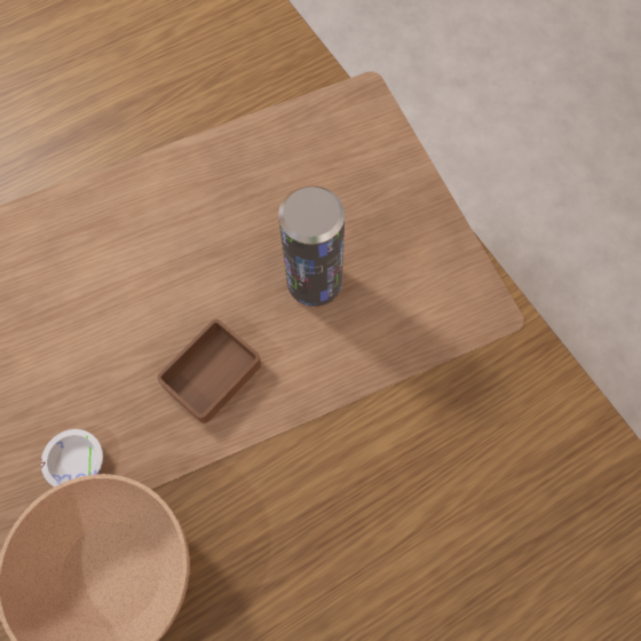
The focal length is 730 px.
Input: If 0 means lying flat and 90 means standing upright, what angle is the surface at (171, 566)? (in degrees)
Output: ~42°
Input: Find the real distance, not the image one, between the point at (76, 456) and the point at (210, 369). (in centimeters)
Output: ~13.8 cm
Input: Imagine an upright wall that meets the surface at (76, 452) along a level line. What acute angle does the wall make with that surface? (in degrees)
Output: ~90°
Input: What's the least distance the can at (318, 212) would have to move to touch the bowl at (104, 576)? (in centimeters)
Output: ~21.4 cm
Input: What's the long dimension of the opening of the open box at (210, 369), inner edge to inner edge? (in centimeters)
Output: ~7.1 cm
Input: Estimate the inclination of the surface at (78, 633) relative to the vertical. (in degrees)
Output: ~51°
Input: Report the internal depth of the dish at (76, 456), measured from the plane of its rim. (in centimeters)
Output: ~1.0 cm
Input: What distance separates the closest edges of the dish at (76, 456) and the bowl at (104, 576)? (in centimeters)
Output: ~1.6 cm
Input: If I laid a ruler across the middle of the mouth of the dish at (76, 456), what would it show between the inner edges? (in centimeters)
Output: ~4.2 cm
